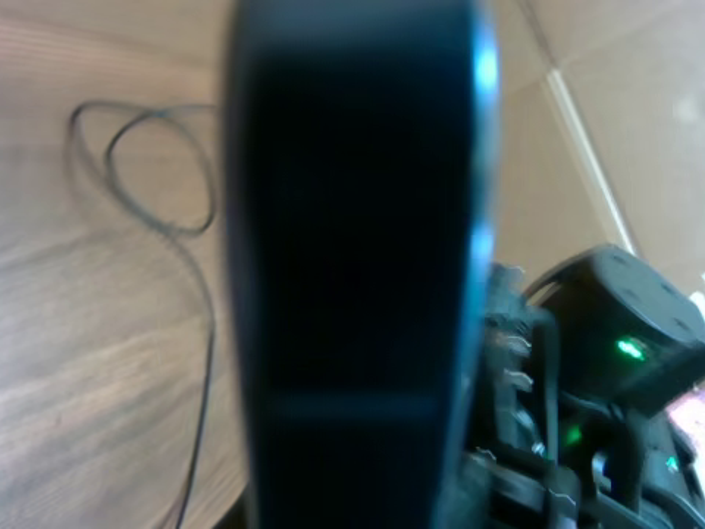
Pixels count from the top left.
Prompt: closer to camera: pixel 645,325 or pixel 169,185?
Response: Pixel 645,325

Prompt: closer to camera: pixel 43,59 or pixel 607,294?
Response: Pixel 607,294

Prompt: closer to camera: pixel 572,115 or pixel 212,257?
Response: Pixel 212,257

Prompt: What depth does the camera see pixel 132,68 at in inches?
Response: Approx. 24.5 in

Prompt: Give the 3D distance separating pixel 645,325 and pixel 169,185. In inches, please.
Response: Approx. 21.8 in

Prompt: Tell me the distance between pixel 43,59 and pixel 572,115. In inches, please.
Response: Approx. 30.7 in

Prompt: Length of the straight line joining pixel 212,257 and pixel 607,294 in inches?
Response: Approx. 20.1 in

